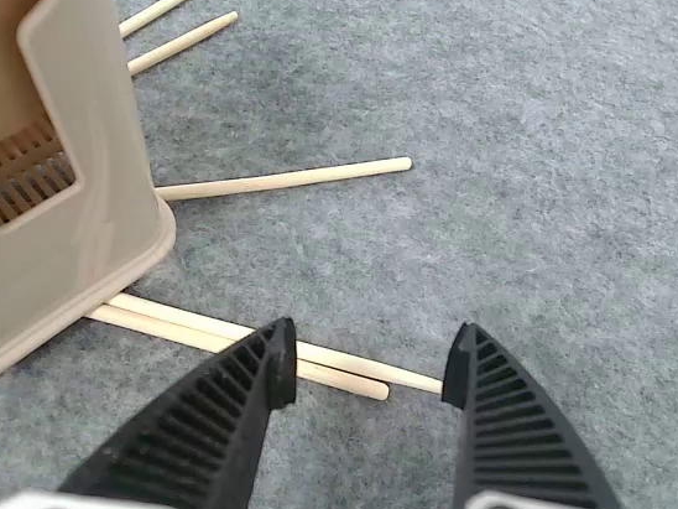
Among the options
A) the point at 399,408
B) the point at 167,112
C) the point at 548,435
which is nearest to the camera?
the point at 548,435

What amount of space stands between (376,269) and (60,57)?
127 millimetres

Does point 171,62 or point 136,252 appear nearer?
point 136,252

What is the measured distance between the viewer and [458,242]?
0.719ft

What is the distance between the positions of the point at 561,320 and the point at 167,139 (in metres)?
0.169

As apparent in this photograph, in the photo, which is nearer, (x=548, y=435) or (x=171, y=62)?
(x=548, y=435)

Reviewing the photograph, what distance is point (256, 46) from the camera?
0.876ft

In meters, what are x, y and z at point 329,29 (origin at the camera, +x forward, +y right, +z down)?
(0.279, -0.005, -0.113)

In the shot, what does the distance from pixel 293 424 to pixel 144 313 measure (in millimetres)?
61

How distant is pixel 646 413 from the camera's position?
192 millimetres

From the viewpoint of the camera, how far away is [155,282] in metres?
0.197

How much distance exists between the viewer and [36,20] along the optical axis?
0.108 metres

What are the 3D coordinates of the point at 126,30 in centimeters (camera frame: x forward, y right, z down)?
(26.1, -10.0, -10.6)

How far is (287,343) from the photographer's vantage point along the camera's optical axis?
0.127 meters

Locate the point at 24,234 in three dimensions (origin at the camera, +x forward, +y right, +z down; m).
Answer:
(0.146, -0.083, -0.005)

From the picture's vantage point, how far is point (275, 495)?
0.167 metres

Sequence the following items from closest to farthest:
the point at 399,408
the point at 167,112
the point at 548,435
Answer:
the point at 548,435 < the point at 399,408 < the point at 167,112

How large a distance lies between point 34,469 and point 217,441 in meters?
0.100

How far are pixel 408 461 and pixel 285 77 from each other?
173 mm

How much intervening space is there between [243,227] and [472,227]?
0.090 m

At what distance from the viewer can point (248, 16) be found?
27.7cm

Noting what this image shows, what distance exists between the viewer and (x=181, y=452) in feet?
0.294

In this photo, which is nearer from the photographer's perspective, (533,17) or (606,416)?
(606,416)
